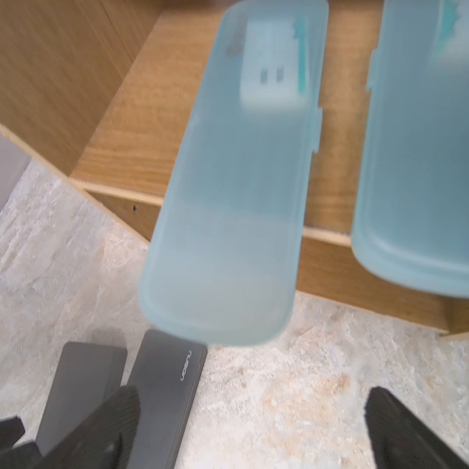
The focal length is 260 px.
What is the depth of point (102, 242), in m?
0.391
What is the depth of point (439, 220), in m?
0.111
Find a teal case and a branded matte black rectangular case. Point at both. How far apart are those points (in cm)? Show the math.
Teal case: at (221, 264), depth ≈ 12.5 cm
Branded matte black rectangular case: at (169, 360), depth ≈ 28.5 cm
Offset across the image ≈ 13.2 cm
Depth offset = 28.5 - 12.5 = 16.0 cm
Total distance = sqrt(offset across the image^2 + depth offset^2) = sqrt(13.2^2 + 16.0^2) = 20.7 cm
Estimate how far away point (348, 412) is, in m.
0.256
